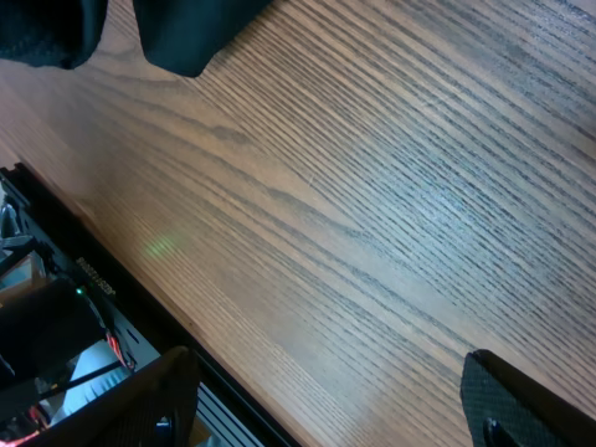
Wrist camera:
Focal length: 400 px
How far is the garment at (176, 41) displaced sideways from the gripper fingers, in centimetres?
7 centimetres left, more or less.
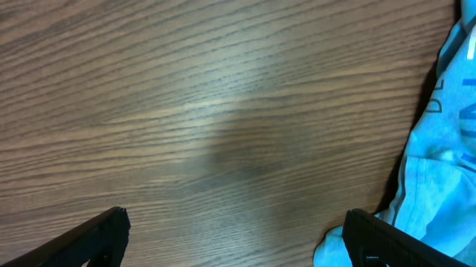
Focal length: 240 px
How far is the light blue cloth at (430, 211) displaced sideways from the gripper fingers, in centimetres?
17 centimetres right, more or less.
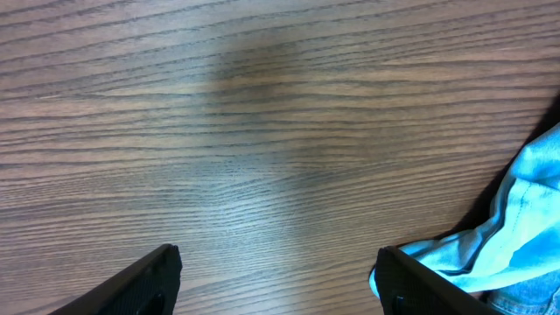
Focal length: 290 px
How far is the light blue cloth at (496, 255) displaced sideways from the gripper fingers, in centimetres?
16 centimetres right, more or less.
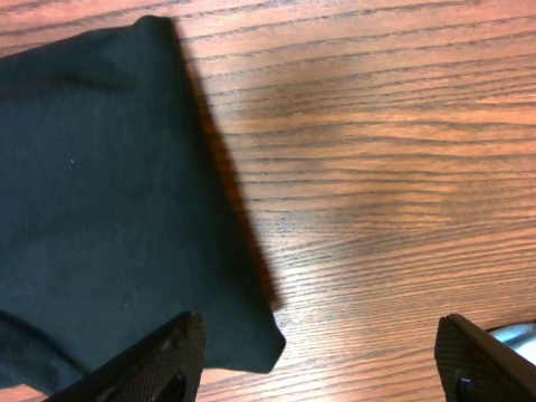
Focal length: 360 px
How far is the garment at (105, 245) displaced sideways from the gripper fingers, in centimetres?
11 centimetres left, more or less.
